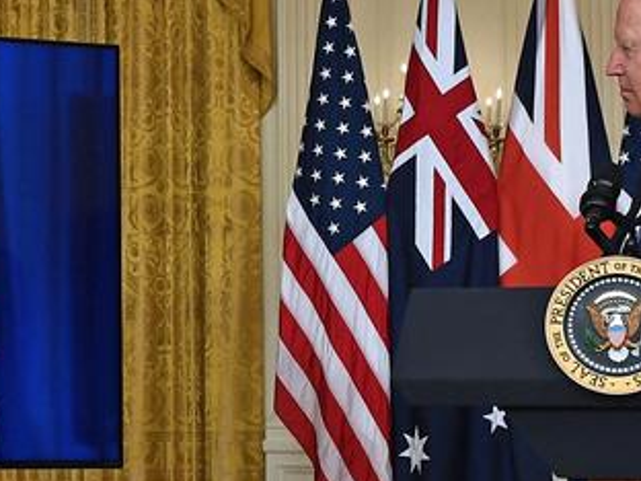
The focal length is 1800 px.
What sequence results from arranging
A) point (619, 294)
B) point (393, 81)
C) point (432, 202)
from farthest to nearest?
point (393, 81) > point (432, 202) > point (619, 294)

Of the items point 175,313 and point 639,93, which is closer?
point 639,93

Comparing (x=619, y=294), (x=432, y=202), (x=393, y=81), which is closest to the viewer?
(x=619, y=294)

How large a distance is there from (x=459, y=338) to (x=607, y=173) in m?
0.34

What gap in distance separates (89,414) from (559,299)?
173 centimetres

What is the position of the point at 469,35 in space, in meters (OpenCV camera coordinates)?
(0.71, -0.98, 8.66)

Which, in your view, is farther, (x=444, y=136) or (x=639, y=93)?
(x=444, y=136)

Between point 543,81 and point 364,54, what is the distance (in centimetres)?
206

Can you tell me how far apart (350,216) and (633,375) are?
16.2 feet

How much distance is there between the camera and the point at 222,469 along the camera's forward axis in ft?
28.8

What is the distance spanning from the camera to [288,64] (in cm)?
884

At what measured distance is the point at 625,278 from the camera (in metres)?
2.32

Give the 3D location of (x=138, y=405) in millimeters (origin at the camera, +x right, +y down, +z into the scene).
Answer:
(-909, 828, 8953)

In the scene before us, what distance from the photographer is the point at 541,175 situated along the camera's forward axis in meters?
6.74

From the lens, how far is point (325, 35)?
7391mm

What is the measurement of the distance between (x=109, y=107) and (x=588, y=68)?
3.25 metres

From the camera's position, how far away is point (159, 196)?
9077 mm

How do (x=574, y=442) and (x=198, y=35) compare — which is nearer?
(x=574, y=442)

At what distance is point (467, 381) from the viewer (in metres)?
2.35

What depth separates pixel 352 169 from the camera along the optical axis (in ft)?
23.9

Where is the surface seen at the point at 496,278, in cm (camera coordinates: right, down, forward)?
(66, 14, 683)

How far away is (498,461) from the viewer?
674cm

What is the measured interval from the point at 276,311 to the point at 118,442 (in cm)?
496
